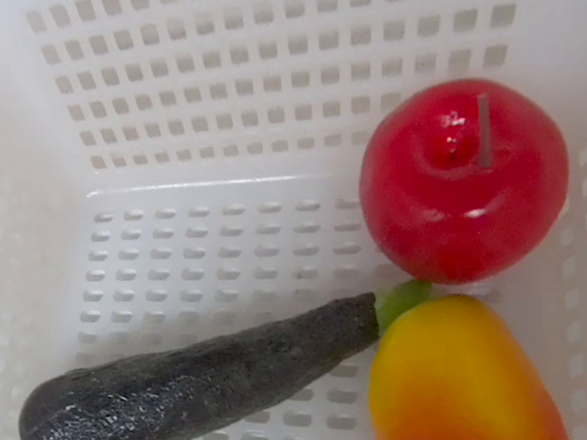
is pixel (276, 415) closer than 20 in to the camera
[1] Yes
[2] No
1
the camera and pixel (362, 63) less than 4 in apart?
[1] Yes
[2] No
2
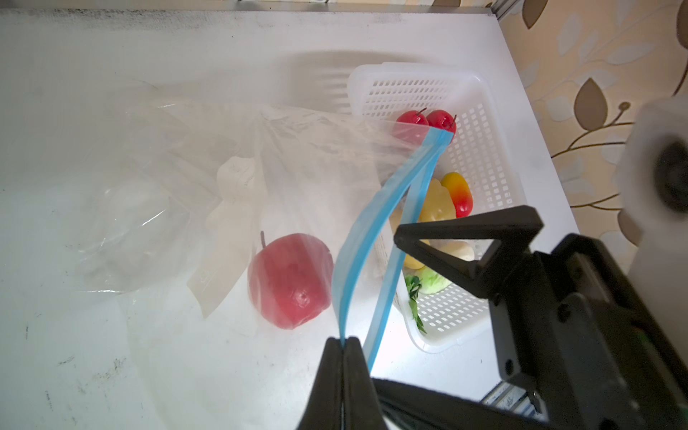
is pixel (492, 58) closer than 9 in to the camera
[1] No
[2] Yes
1
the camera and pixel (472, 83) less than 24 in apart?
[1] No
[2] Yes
2
